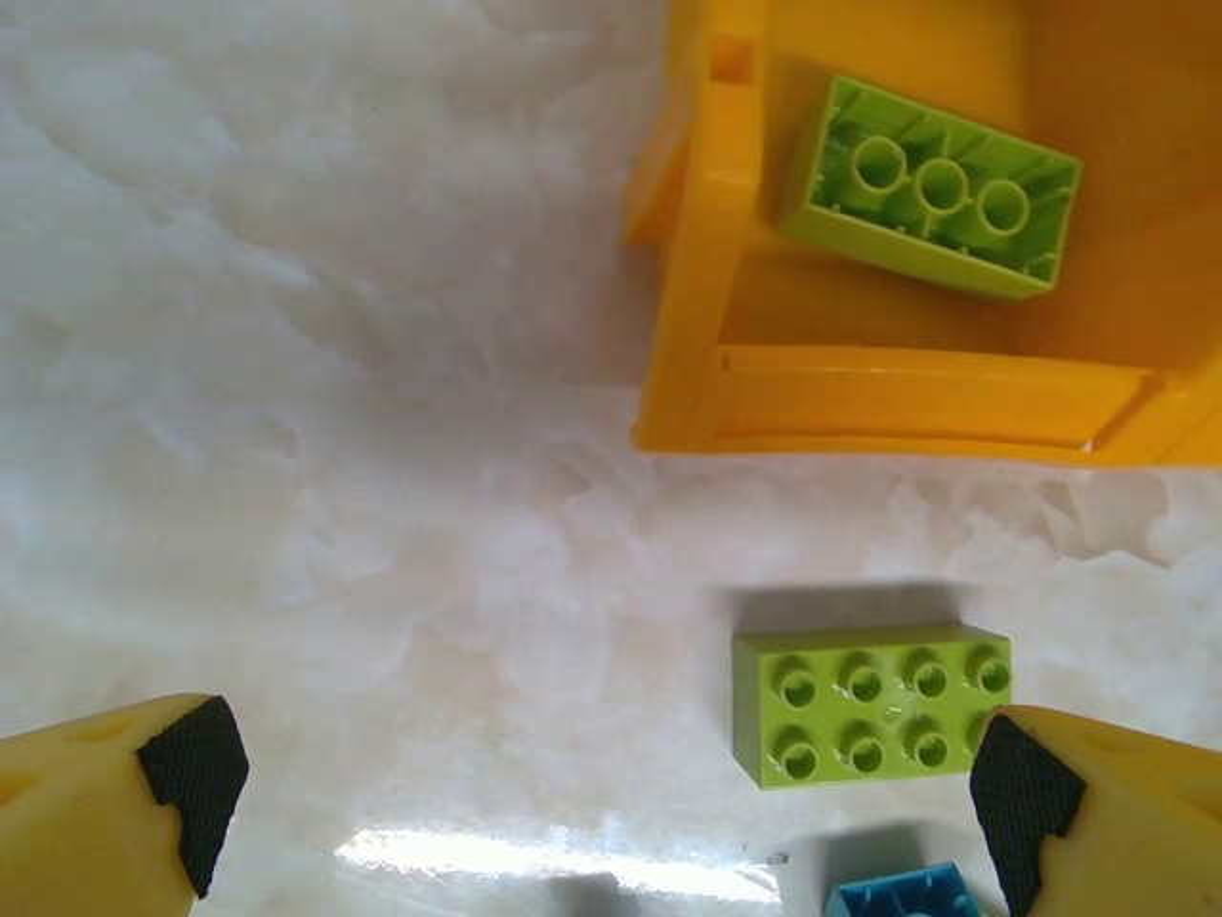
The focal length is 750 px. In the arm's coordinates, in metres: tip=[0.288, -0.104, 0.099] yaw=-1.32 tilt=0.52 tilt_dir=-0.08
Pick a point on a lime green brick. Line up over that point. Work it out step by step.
Lime green brick: pixel (873, 703)
Spot straight below the gripper: (534, 619)
Gap right in the image ≈ 0.074 m
Gap up in the image ≈ -0.016 m
Image right, in the arm's axes = (cos(yaw), sin(yaw)) = (cos(-1.32), sin(-1.32)) = (0.248, -0.969)
Image up, in the arm's axes = (-sin(yaw), cos(yaw)) = (0.969, 0.248)
Move = gap right * image right + gap up * image up = 0.074 * (0.248, -0.969) + (-0.016) * (0.969, 0.248) = (0.003, -0.076) m
New position = tip + move = (0.288, -0.104) + (0.003, -0.076) = (0.291, -0.180) m
Length of the move = sqrt(0.003^2 + (-0.076)^2) = 0.076 m
Lined up before the move (within 0.02 m)? 0.076 >= 0.02, so no
